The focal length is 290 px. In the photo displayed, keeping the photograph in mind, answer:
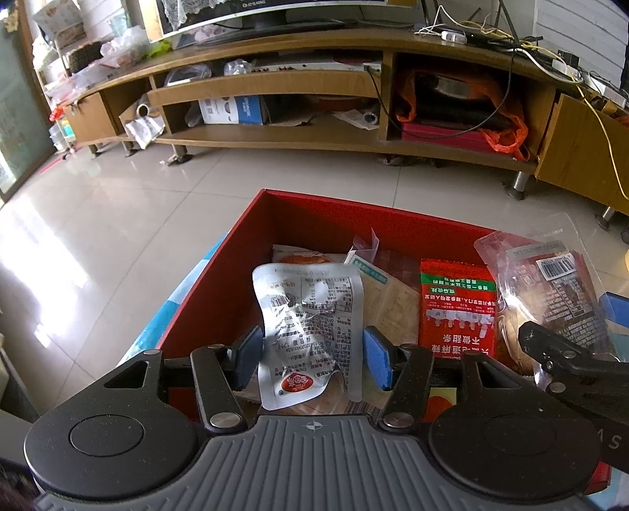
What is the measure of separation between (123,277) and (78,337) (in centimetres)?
20.4

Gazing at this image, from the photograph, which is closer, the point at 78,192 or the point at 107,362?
the point at 107,362

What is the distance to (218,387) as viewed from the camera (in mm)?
75

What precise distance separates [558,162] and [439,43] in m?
0.389

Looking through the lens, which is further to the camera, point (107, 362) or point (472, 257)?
point (107, 362)

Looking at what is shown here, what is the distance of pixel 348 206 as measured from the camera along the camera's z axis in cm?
21.8

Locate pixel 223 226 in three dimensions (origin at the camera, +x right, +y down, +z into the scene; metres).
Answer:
(-0.228, -0.099, 0.712)

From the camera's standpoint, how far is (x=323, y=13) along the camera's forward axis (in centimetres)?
69.2

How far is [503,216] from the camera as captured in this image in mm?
651

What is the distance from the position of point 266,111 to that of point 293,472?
0.861 metres

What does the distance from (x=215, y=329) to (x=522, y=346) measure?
0.194 m

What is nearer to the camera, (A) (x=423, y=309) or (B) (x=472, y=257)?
(A) (x=423, y=309)

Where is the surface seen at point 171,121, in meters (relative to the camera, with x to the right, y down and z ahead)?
(-0.477, -0.482, 0.814)

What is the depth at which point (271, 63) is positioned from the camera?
58.3cm

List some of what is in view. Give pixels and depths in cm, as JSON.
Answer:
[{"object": "red box", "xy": [220, 283], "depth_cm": 19.5}, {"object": "crumpled silver packet", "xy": [311, 315], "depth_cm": 15.6}, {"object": "red packet", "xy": [456, 311], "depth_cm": 18.2}]

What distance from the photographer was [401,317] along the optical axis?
0.180 m

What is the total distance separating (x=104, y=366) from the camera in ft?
1.621

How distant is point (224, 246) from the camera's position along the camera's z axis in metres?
0.194
